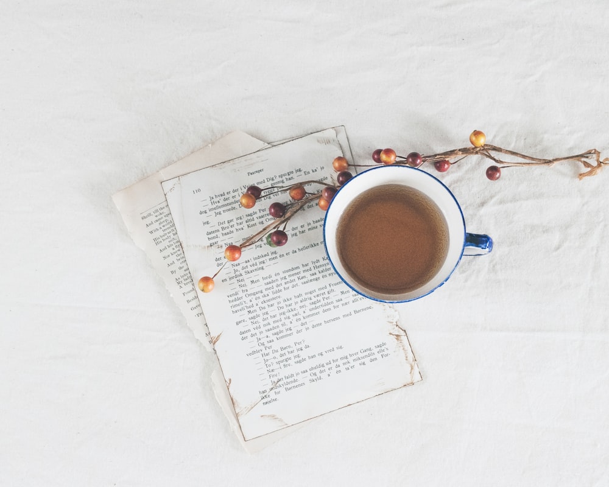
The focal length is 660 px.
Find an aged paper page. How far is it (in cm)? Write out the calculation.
Location: (284, 296)
Endpoints: (228, 162), (330, 410)
Apparent size = sqrt((330 - 228)**2 + (410 - 162)**2) = 268 px
Actual size ~ 18.4 cm
Depth = focal length * actual size / apparent size = 660 * 18.4 / 268 = 45.3 cm
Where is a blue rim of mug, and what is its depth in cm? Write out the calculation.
Location: (395, 300)
Endpoints: (332, 267), (460, 205)
Apparent size = sqrt((460 - 332)**2 + (267 - 205)**2) = 142 px
Actual size ~ 8.7 cm
Depth = focal length * actual size / apparent size = 660 * 8.7 / 142 = 40.4 cm
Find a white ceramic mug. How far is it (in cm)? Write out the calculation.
Location: (429, 190)
Endpoints: (328, 208), (491, 246)
Apparent size = sqrt((491 - 328)**2 + (246 - 208)**2) = 167 px
Actual size ~ 10.4 cm
Depth = focal length * actual size / apparent size = 660 * 10.4 / 167 = 41.1 cm
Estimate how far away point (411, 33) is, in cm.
45.2
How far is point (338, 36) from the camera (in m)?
0.45
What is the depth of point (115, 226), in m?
0.46
